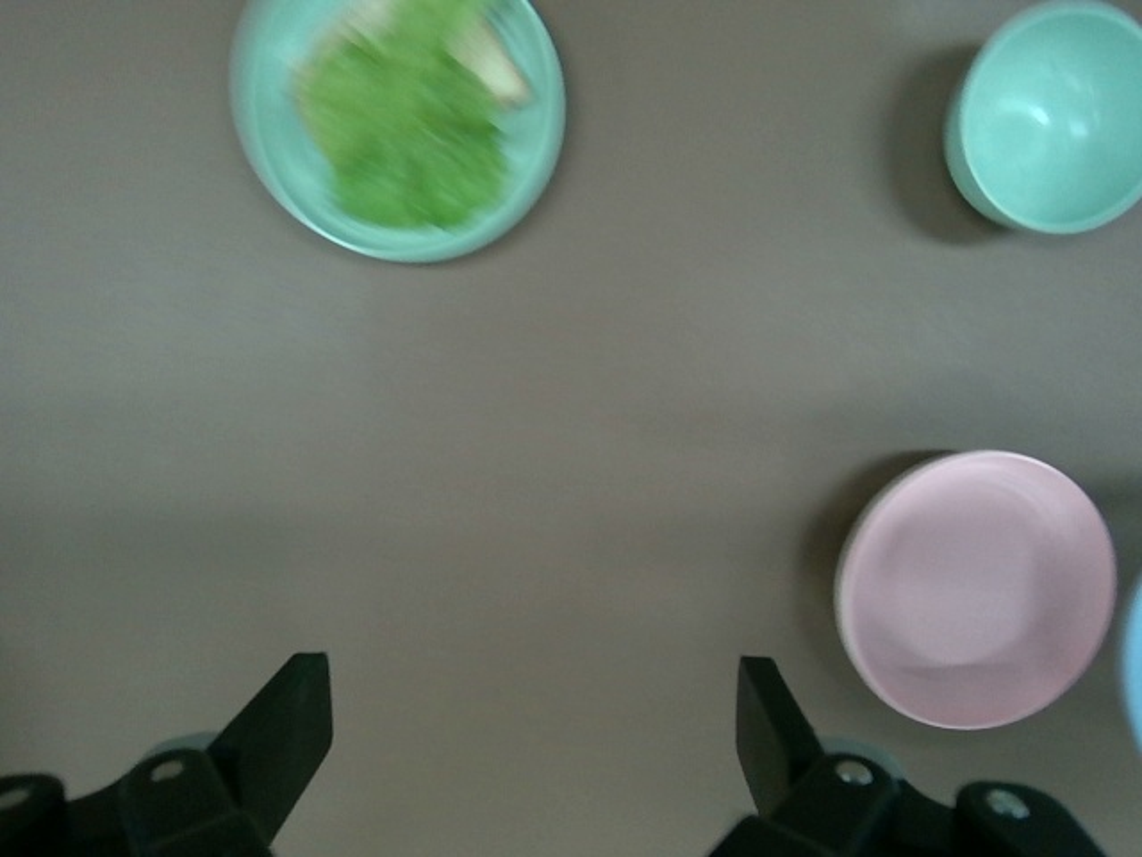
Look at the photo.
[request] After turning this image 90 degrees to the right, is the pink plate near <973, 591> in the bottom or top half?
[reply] bottom
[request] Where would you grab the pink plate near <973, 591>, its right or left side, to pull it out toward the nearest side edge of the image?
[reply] right
